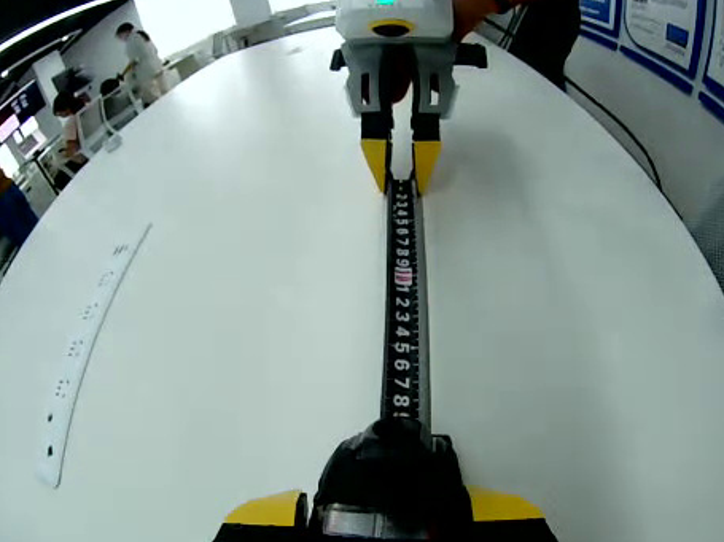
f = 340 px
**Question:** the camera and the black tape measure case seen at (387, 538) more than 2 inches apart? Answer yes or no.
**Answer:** yes

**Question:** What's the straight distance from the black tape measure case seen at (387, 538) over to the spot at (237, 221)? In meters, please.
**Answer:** 0.295

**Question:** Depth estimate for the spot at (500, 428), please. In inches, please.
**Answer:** 5.9

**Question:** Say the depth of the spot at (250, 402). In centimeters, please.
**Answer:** 18.4

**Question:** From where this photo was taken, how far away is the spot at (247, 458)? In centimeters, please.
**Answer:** 16.1

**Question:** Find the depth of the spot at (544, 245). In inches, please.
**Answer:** 8.8

